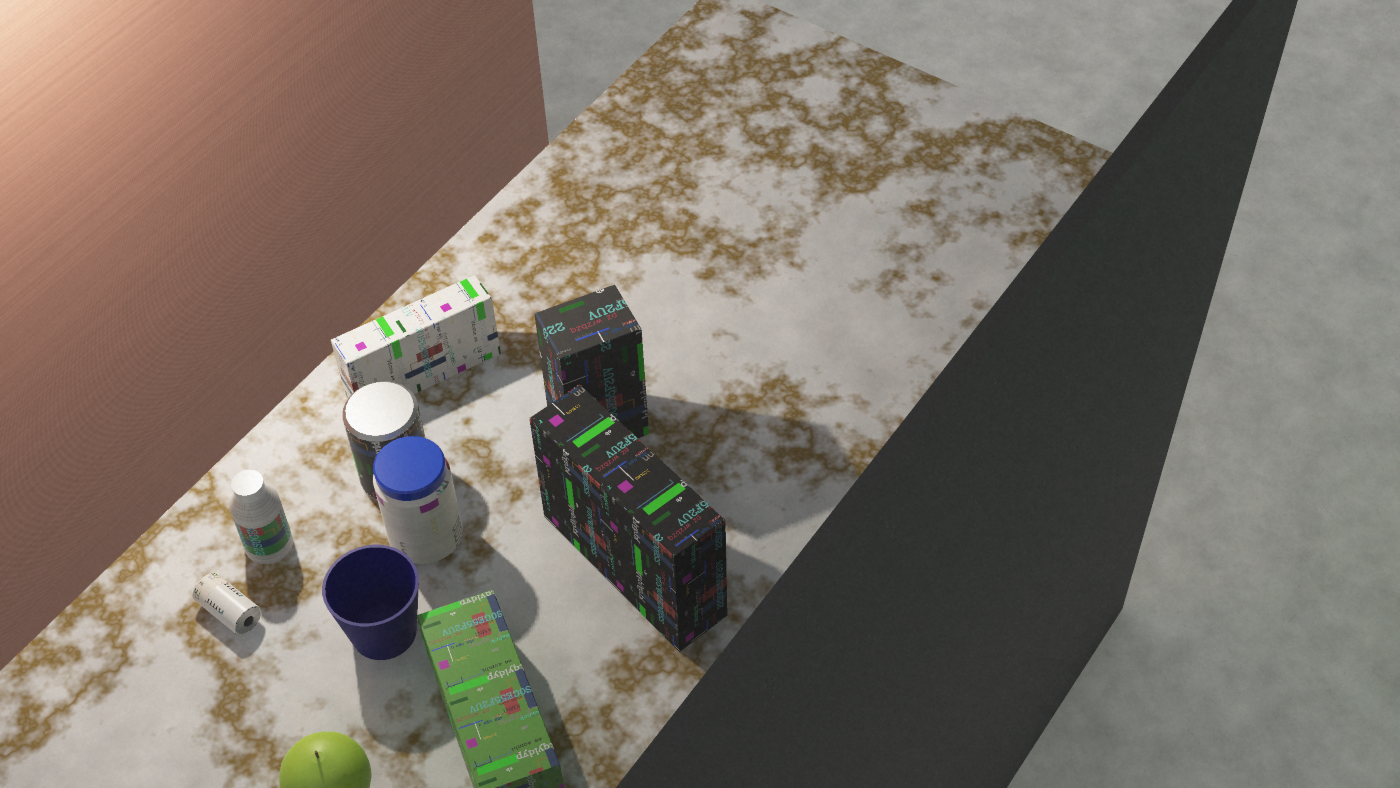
Estimate how far the box at pixel x=596, y=354 lies from the cup at pixel x=374, y=598 in the physical scene.
Answer: 0.32 m
Quick one: depth of the box at pixel x=596, y=354?
Answer: 1.82 m
how far is it the point at x=1372, y=457 to the battery at pixel x=227, y=603
Answer: 1.93 m
Where along the depth axis is the point at x=231, y=439, counting from the camera?
Answer: 2.53 m
Checking: how far is the bottle at pixel x=259, y=518 from my camera right now?
Answer: 1.80 m
depth from camera for the point at x=1112, y=370
Answer: 1.96 m
Tell me the distance between the bottle at pixel x=259, y=518 and the point at x=532, y=362.
Answer: 0.35 m
